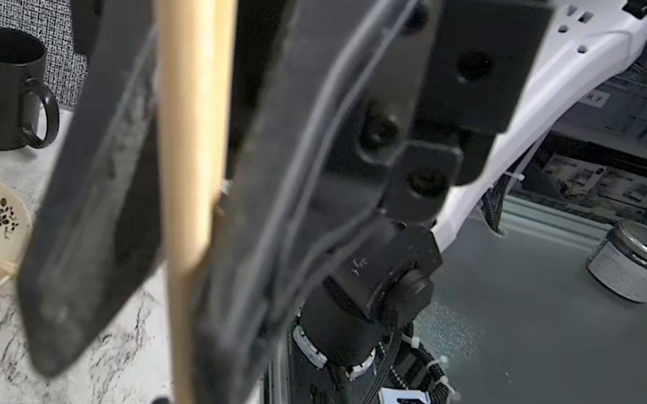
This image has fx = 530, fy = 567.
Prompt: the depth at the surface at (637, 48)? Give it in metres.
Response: 0.395

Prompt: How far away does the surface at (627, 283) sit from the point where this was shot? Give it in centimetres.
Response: 70.8

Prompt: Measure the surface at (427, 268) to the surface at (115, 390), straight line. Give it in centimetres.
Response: 22.9

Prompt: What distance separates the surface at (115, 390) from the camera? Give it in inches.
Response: 14.1

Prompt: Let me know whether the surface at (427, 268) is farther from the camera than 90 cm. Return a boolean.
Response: false

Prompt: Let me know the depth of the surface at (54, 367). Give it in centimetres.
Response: 6.1

